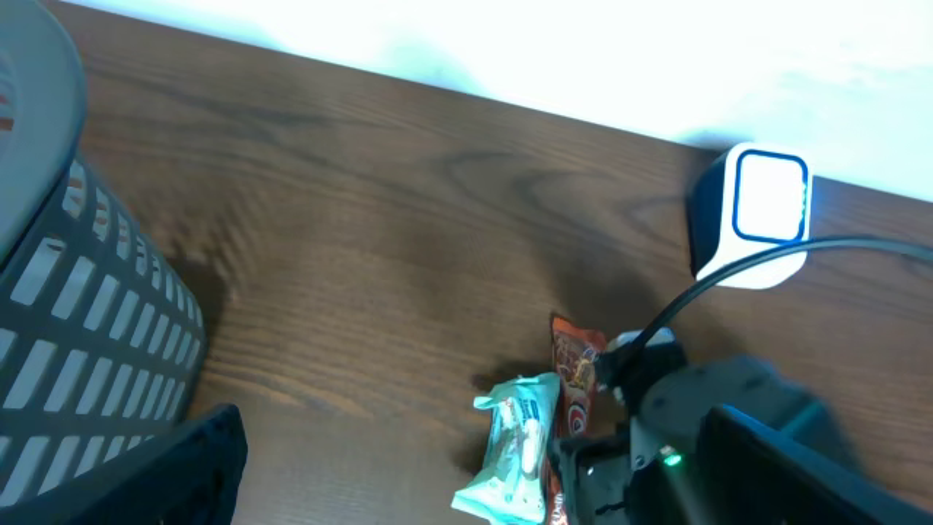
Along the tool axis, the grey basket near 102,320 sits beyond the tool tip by 11.9 centimeters.
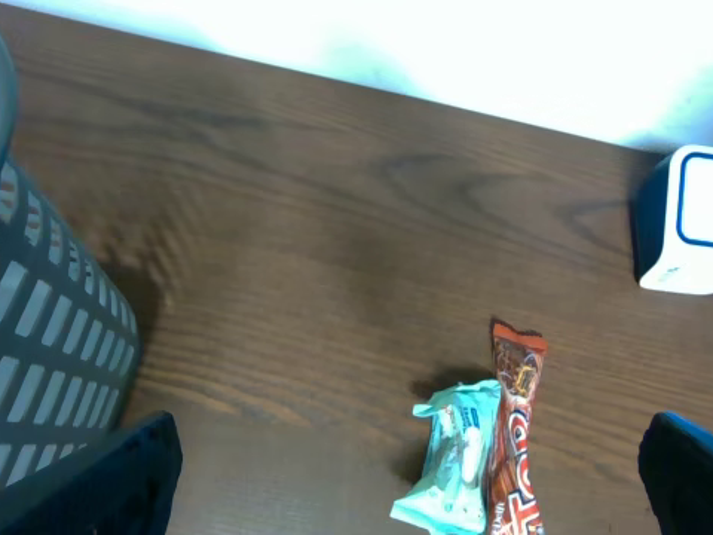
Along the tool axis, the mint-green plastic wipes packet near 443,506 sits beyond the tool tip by 16.6 centimeters.
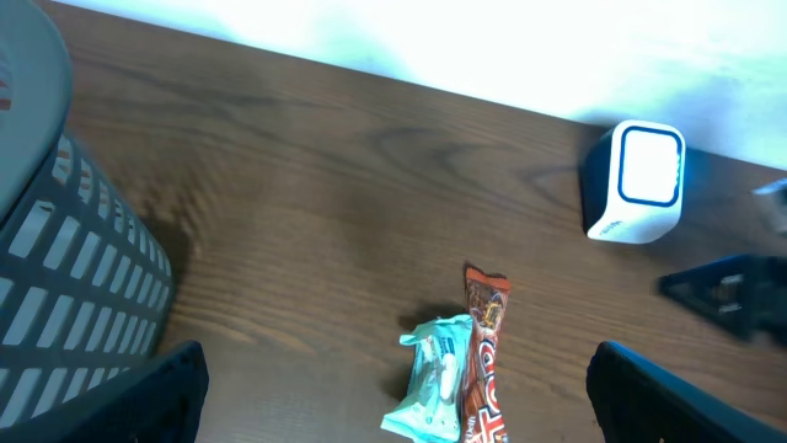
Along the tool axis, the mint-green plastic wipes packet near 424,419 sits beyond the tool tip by 16.6 centimeters.
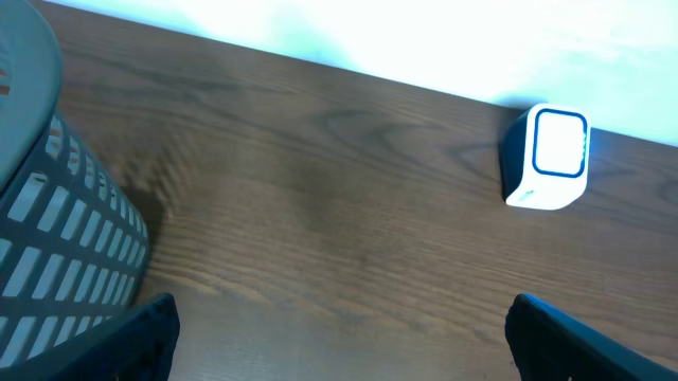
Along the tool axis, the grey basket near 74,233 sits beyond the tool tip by 11.9 centimeters.
